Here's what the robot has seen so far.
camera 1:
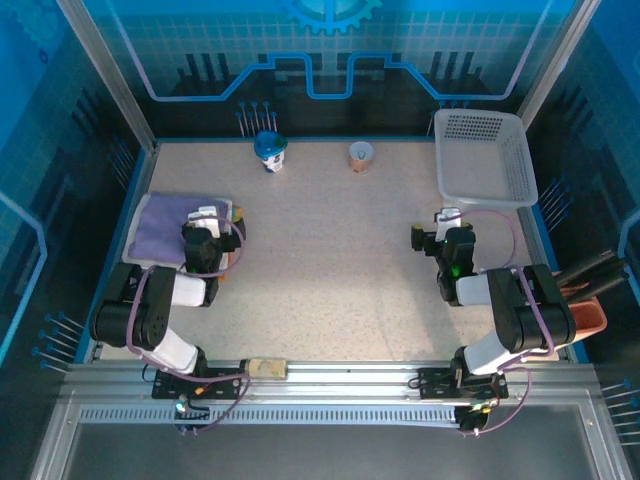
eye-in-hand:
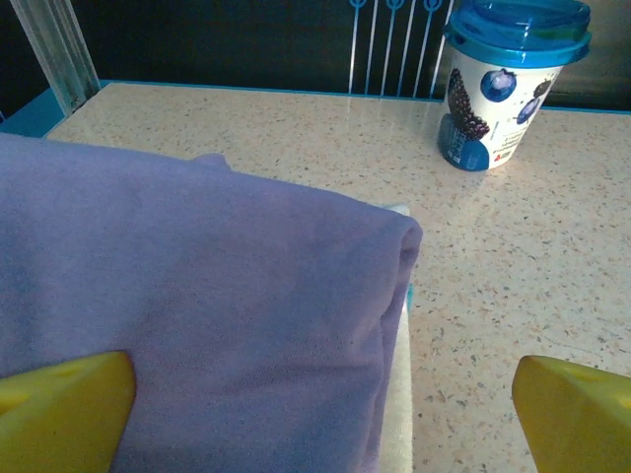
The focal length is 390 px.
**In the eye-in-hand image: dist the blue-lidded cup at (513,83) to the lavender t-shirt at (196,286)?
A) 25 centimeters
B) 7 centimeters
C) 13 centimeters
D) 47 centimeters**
A)

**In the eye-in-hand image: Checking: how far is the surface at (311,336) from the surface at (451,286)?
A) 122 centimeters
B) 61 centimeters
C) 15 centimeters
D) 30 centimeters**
C)

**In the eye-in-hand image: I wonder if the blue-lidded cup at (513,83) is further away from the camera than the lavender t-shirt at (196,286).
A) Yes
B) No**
A)

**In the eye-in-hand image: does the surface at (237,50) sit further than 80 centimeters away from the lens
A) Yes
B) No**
B)

